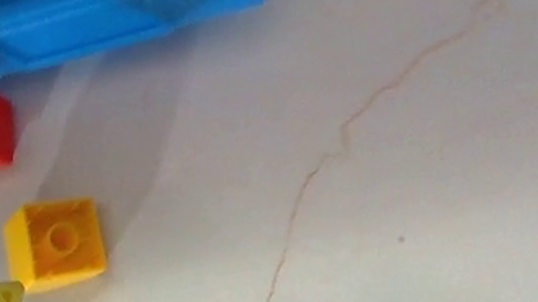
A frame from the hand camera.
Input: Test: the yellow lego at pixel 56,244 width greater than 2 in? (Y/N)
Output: N
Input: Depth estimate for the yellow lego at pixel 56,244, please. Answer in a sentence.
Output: The picture puts the yellow lego at pixel 56,244 at a depth of 10 in.
